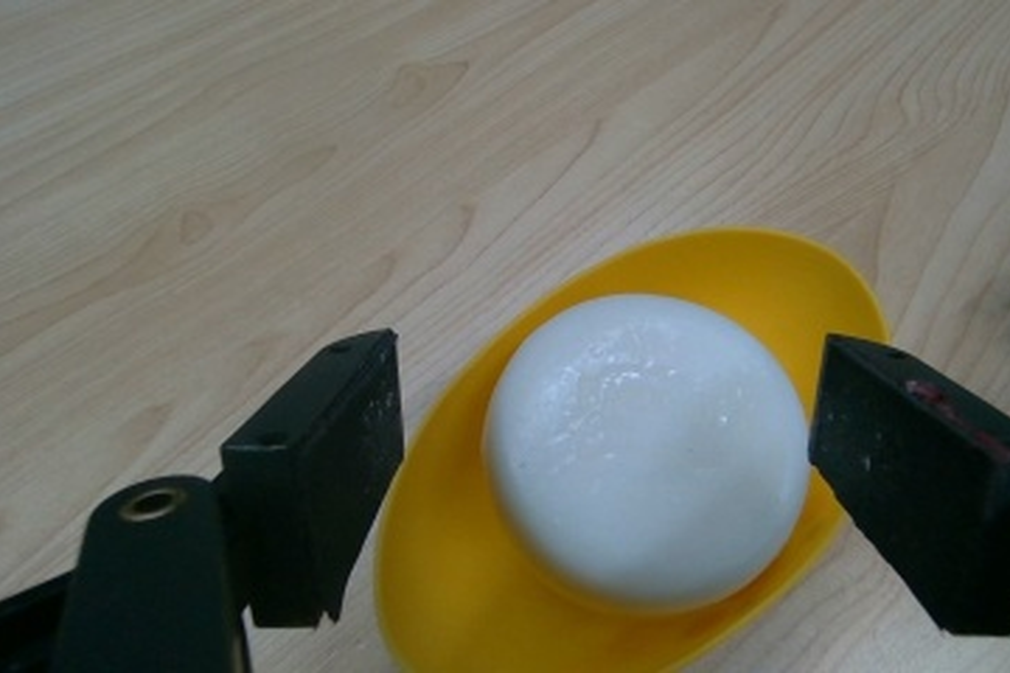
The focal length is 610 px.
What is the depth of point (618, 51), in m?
0.259
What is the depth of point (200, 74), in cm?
25.1
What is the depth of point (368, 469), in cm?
8.4
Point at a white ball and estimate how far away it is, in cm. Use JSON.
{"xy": [646, 447], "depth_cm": 11.3}
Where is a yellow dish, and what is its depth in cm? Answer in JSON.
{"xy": [444, 559], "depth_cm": 12.4}
